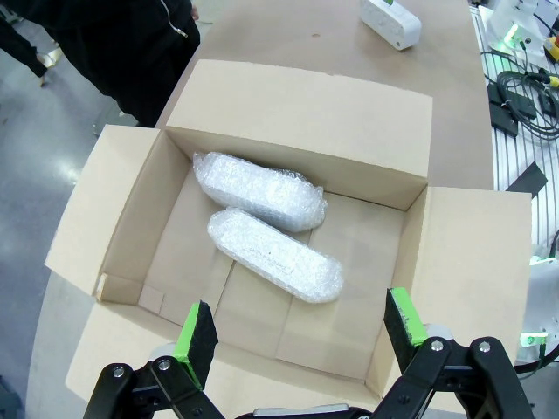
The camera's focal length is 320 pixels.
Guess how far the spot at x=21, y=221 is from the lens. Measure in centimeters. 159.1 cm
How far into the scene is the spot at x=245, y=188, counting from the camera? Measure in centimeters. 38.7 cm
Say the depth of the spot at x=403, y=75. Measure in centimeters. 51.4 cm
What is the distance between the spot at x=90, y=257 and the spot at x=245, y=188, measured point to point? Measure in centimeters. 22.2 cm
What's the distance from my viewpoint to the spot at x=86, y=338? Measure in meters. 0.310 m
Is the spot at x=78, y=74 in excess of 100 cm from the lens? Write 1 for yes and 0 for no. 1
